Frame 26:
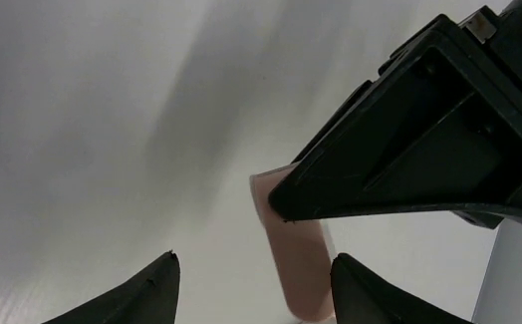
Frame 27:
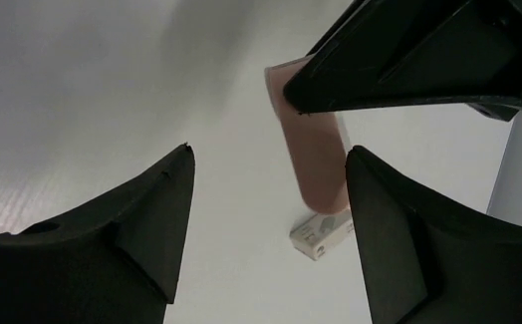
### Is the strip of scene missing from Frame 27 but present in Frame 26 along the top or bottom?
top

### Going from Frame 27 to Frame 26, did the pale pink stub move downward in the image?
yes

